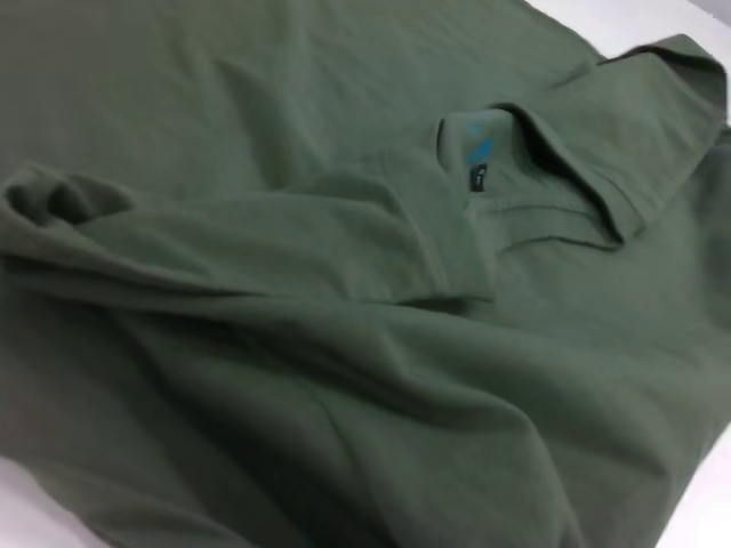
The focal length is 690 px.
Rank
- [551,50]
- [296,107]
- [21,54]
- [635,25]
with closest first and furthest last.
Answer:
[21,54] < [296,107] < [551,50] < [635,25]

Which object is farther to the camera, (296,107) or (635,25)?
(635,25)

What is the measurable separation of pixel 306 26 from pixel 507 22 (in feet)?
0.60

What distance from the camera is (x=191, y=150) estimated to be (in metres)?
0.30

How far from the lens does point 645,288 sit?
1.129ft

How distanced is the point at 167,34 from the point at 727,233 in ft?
1.04

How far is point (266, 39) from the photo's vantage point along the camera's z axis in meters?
0.38

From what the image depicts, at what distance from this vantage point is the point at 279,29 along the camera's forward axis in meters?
0.39

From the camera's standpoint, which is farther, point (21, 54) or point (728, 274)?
point (728, 274)

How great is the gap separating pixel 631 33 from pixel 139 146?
48.6 centimetres

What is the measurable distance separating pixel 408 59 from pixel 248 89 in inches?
4.87

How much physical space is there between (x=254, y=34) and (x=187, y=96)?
7.8 cm

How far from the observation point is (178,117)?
0.31m

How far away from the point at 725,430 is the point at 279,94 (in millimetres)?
250

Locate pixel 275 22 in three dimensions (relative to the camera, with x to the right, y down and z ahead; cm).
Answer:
(-4.6, -14.5, 39.5)

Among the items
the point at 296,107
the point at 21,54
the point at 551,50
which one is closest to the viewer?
the point at 21,54

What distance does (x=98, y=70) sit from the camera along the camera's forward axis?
310 mm

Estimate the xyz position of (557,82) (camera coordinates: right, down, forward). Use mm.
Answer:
(134, -132, 471)

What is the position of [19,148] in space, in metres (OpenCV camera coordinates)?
(-0.126, -0.049, 0.263)

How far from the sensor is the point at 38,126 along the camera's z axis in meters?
0.27

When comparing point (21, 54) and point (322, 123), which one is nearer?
point (21, 54)

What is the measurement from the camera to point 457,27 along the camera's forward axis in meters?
0.48

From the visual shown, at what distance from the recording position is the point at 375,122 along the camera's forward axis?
0.36 meters
